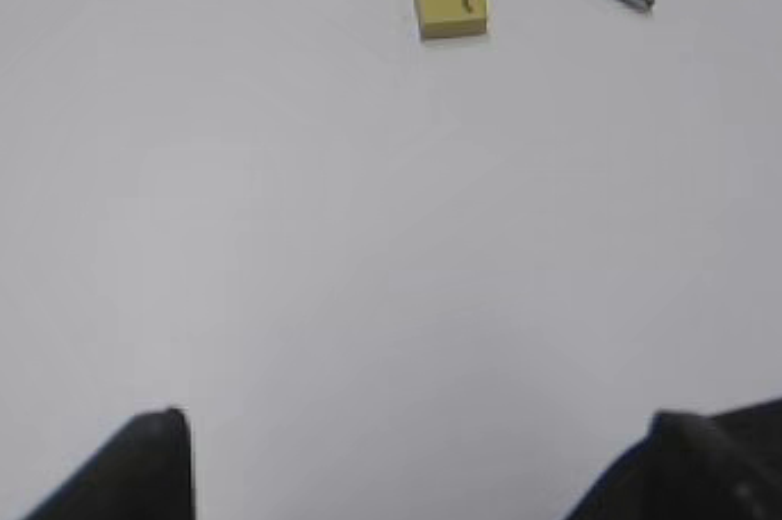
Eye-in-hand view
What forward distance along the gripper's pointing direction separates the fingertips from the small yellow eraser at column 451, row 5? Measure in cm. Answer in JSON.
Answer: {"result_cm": 24.8}
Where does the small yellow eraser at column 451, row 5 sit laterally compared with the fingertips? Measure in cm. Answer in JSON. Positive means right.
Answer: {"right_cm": 1.5}
